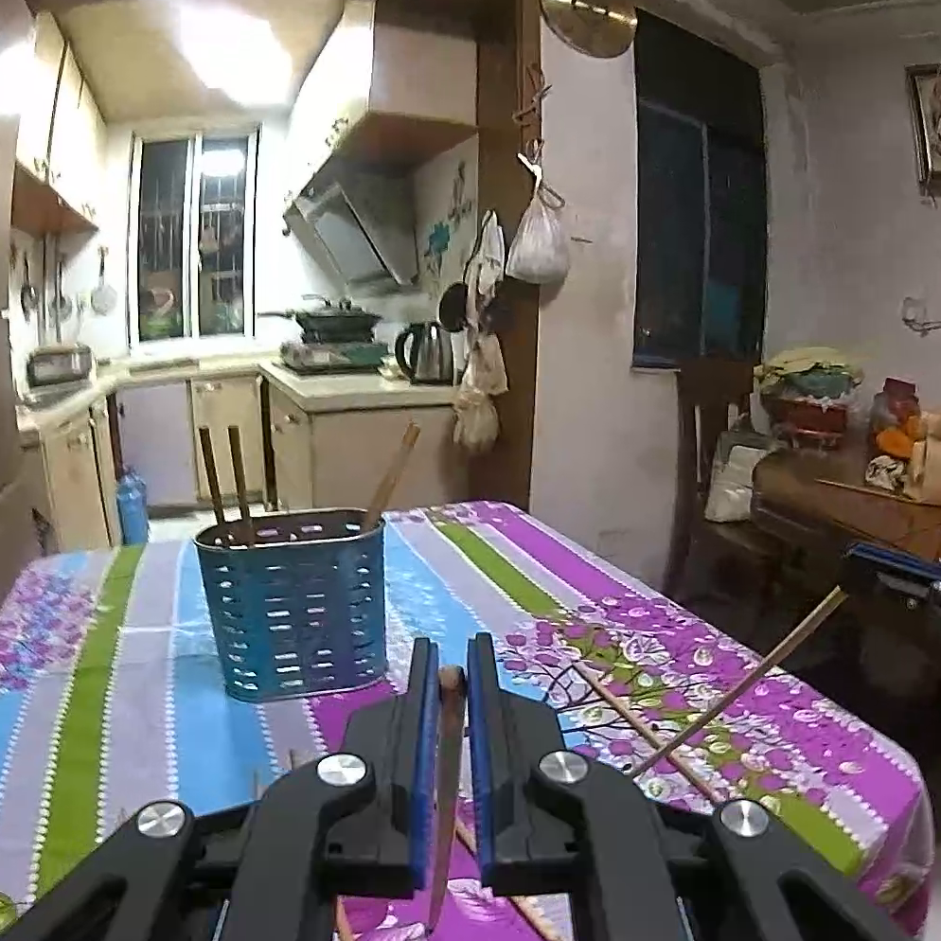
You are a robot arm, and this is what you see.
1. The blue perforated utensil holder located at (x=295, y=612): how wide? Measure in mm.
143 mm.
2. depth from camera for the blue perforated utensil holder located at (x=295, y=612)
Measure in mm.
440 mm.
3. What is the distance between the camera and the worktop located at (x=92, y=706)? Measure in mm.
417 mm.
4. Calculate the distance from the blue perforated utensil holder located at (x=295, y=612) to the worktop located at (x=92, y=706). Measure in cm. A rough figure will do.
21 cm.
